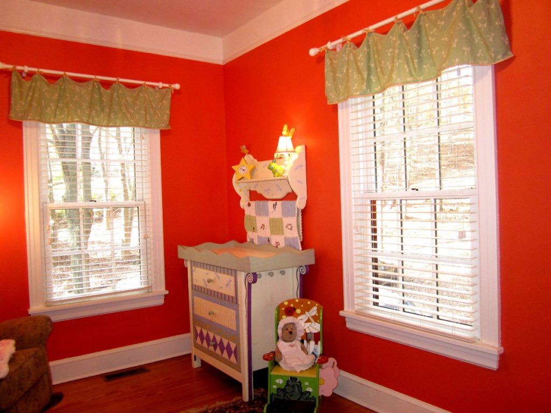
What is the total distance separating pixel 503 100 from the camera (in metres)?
2.10

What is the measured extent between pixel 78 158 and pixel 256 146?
4.48 feet

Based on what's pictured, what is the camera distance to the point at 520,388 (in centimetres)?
208

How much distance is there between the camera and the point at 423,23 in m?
2.30

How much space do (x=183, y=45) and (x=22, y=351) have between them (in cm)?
264

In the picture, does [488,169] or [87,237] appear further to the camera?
[87,237]

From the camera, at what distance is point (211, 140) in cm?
411

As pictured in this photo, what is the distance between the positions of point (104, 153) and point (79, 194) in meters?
0.37

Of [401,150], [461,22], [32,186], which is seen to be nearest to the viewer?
[461,22]

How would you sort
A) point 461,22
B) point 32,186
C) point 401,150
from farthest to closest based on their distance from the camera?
point 32,186
point 401,150
point 461,22

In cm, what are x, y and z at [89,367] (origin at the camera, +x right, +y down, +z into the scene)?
(-140, 121, 348)

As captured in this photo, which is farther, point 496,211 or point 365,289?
point 365,289

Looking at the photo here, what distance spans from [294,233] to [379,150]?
87 centimetres

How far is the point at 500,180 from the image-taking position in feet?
6.97

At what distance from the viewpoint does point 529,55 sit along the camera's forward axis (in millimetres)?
2000

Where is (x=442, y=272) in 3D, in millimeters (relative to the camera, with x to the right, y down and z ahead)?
(843, 332, 2322)

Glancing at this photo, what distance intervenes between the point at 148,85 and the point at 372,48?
6.42ft

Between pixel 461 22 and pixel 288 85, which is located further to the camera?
pixel 288 85

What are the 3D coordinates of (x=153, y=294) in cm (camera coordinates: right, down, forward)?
(-99, 71, 373)

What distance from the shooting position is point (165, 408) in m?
2.89

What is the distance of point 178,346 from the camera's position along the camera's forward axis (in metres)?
3.89

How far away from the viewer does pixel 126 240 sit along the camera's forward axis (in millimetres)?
3672

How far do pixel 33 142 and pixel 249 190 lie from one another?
163 cm
